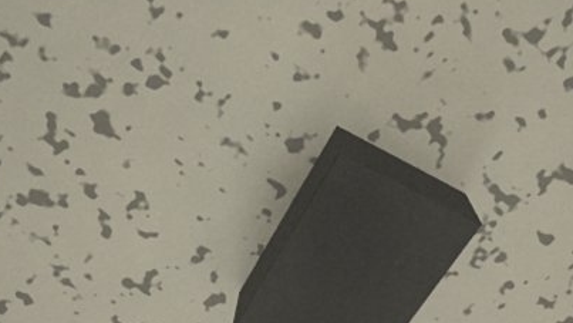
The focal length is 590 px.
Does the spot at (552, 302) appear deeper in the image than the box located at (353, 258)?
yes
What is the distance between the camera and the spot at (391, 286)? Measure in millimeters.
roughly 244mm
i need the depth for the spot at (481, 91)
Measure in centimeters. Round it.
roughly 24cm
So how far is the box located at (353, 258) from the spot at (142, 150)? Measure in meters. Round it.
roughly 0.10m
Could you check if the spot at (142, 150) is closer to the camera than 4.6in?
no
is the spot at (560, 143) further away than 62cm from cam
no
